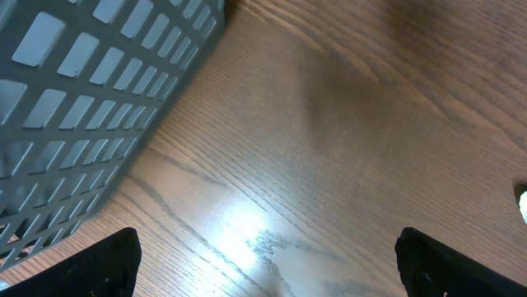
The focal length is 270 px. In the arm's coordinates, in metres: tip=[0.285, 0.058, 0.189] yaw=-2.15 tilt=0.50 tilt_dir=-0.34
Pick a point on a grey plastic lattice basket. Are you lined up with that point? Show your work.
Grey plastic lattice basket: at (100, 57)
Spot straight below the gripper: (287, 185)
Error right in the image ≈ -0.107 m
Error up in the image ≈ 0.090 m
Image right, in the arm's axes = (cos(yaw), sin(yaw)) = (cos(-2.15), sin(-2.15)) = (-0.547, -0.837)
Image up, in the arm's axes = (-sin(yaw), cos(yaw)) = (0.837, -0.547)
Move = error right × image right + error up × image up = -0.107 × (-0.547, -0.837) + 0.090 × (0.837, -0.547) = (0.134, 0.040) m
New position = tip + move = (0.285, 0.058) + (0.134, 0.040) = (0.419, 0.098) m
Distance to move = √(0.134² + 0.040²) = 0.140 m
Lined up (within 0.02 m)? 0.140 ≥ 0.02, so no
